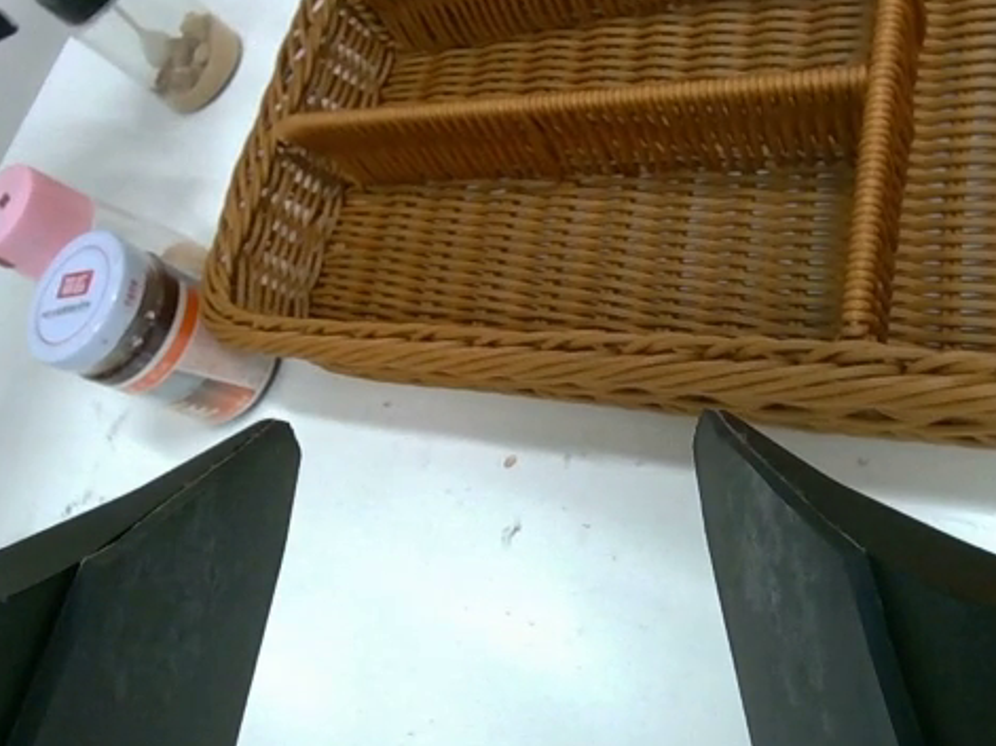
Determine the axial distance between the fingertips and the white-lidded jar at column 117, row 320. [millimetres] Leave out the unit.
137
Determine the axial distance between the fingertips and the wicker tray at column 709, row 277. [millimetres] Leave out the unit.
131
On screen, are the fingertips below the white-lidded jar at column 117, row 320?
yes
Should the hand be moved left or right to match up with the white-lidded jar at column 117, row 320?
left
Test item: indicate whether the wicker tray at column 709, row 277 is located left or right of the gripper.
right
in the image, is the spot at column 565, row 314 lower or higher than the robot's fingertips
higher
